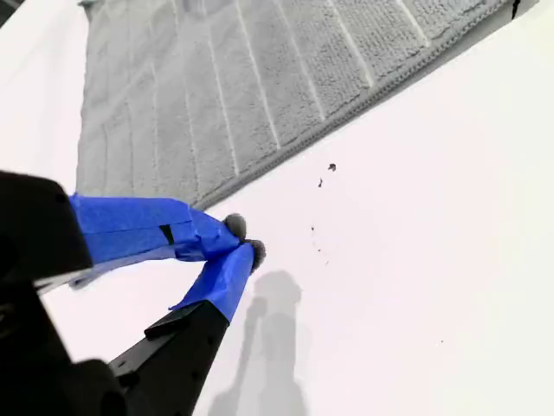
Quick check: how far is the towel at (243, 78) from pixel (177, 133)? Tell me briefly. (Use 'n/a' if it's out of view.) roughly 2.2 inches
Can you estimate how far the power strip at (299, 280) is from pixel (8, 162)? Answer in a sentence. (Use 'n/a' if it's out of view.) n/a
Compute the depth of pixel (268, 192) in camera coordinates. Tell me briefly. 7.3 inches, roughly.
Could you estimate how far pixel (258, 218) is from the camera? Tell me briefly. 7.3 inches or so.
